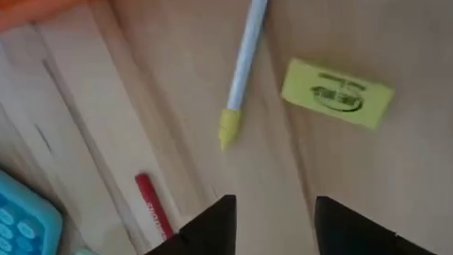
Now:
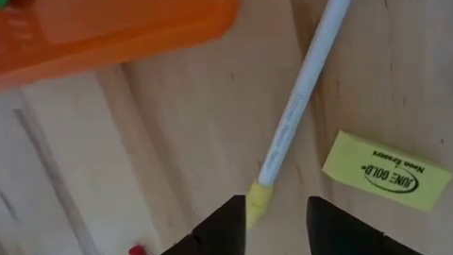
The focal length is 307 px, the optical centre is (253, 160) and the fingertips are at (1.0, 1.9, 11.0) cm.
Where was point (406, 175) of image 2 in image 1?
[351, 94]
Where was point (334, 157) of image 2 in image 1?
[289, 83]
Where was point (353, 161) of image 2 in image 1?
[304, 84]
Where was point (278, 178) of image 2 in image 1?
[244, 103]
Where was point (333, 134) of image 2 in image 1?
[286, 60]
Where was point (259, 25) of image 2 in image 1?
out of view
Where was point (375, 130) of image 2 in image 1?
[322, 55]
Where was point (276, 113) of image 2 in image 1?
[236, 46]
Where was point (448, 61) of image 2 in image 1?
out of view
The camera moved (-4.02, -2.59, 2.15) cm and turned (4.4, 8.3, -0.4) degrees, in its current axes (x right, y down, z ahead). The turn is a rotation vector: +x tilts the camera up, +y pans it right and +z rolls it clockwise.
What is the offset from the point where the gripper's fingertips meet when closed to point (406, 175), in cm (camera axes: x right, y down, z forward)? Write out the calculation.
In image 1: (351, 94)
Lens distortion: small
Without the rotation = (351, 94) rotated by (-4.4, -8.3, 0.4) degrees = (303, 121)
Shift in x = 303 - 406 = -103 px
Pixels from centre = 303 - 253 = 50 px
Depth = (focal length * move right - pixels from centre * move ahead) / shift = (307 * (-4.02) - 50 * 2.15) / (-103) = (-1234.14 - 107.5) / (-103) = -1341.64 / (-103) = 13.0 cm
Right of the camera = (x - centre x) * depth / focal length = (406 - 253) * 13.0 / 307 = 6.5 cm
Down from the camera = (y - centre y) * depth / focal length = (175 - 160) * 13.0 / 307 = 0.6 cm
Offset = (right, down, depth) - fingertips = (6.5, 0.6, 13.0) - (1.0, 1.9, 11.0) = (5.5, -1.3, 2.0) cm
Between the fingers? no
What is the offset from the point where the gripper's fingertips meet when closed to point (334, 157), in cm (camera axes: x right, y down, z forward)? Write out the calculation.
In image 1: (289, 83)
Lens distortion: small
Without the rotation = (289, 83) rotated by (-4.4, -8.3, 0.4) degrees = (245, 108)
Shift in x = 245 - 334 = -89 px
Pixels from centre = 245 - 253 = -8 px
Depth = (focal length * move right - pixels from centre * move ahead) / shift = (307 * (-4.02) - (-8) * 2.15) / (-89) = (-1234.14 - (-17.2)) / (-89) = -1216.94 / (-89) = 13.7 cm
Right of the camera = (x - centre x) * depth / focal length = (334 - 253) * 13.7 / 307 = 3.6 cm
Down from the camera = (y - centre y) * depth / focal length = (157 - 160) * 13.7 / 307 = -0.1 cm
Offset = (right, down, depth) - fingertips = (3.6, -0.1, 13.7) - (1.0, 1.9, 11.0) = (2.6, -2.0, 2.7) cm
Between the fingers? no
